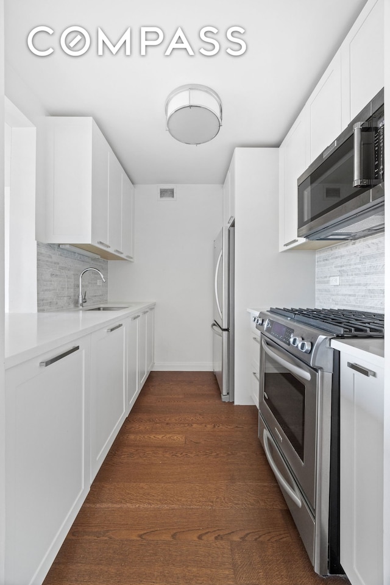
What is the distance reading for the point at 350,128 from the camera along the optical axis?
133 cm

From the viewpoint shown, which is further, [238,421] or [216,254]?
[216,254]

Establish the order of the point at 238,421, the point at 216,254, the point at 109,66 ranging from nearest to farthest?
the point at 109,66 → the point at 238,421 → the point at 216,254

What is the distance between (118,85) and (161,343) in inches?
112

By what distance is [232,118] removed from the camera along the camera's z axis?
2473 mm

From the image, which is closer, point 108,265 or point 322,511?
point 322,511

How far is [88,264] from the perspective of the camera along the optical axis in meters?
3.24

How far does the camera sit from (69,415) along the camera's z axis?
123 cm

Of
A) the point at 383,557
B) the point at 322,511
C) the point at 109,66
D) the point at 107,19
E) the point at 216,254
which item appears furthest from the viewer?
the point at 216,254

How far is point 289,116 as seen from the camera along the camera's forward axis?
8.01 ft

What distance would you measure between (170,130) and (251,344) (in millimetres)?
1841

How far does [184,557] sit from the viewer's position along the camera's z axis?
1.22 metres

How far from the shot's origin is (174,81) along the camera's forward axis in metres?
2.03

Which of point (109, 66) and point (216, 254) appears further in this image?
point (216, 254)

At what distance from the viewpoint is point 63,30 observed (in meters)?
1.65

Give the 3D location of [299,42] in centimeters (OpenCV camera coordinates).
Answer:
(58, -139, 172)

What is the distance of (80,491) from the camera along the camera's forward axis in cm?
137

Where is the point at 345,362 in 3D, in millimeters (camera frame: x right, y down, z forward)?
(527, 246, 1085)

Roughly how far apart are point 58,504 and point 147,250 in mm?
3210

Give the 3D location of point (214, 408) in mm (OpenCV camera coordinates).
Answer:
(175, 1027, 2748)

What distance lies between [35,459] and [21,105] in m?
2.13

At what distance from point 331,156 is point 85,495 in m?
1.99

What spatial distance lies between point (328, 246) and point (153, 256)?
222 cm
